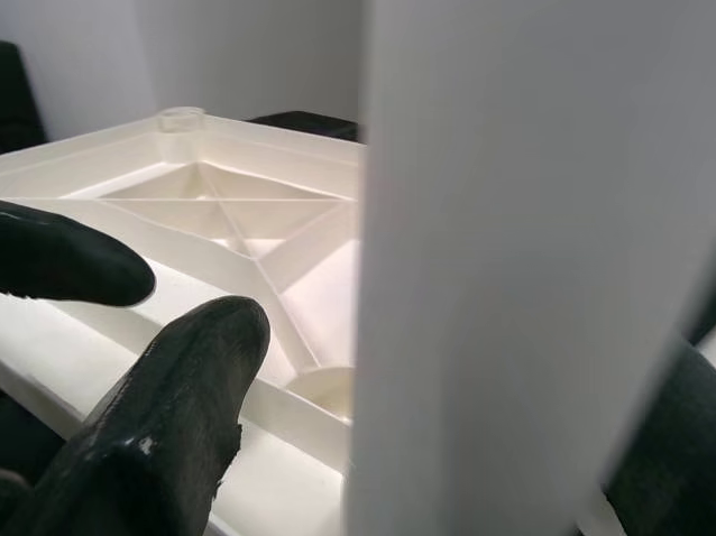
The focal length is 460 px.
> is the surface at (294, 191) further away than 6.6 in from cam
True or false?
true
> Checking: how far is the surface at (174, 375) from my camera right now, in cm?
That's 6.4 cm.
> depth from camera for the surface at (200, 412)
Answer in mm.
The depth is 65 mm.
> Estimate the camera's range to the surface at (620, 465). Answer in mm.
The depth is 66 mm.
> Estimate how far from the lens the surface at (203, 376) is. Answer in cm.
6.7 cm.
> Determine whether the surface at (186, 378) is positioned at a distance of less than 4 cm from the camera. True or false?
false
